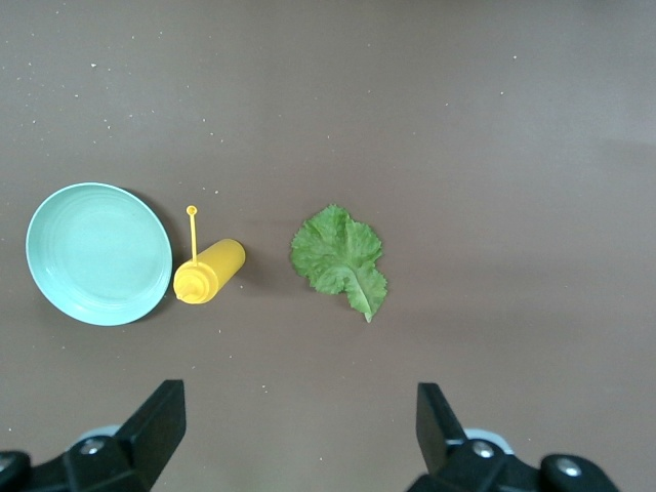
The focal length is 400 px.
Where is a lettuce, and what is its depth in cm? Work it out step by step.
Pixel: (335, 250)
Edges: (300, 229), (385, 288)
Apparent size = √((385 − 300)² + (288 − 229)²) = 103 px
True size ≈ 14.5 cm
Depth = focal length × true size / apparent size = 400 × 14.5 / 103 = 56.3 cm
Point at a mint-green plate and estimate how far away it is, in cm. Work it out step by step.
Pixel: (98, 246)
Edges: (45, 200), (152, 307)
Apparent size = √((152 − 45)² + (307 − 200)²) = 151 px
True size ≈ 19.8 cm
Depth = focal length × true size / apparent size = 400 × 19.8 / 151 = 52.5 cm
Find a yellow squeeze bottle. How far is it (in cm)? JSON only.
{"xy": [201, 277], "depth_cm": 41.1}
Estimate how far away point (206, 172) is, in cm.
53.6
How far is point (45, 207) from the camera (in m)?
0.523
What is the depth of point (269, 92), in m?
0.516
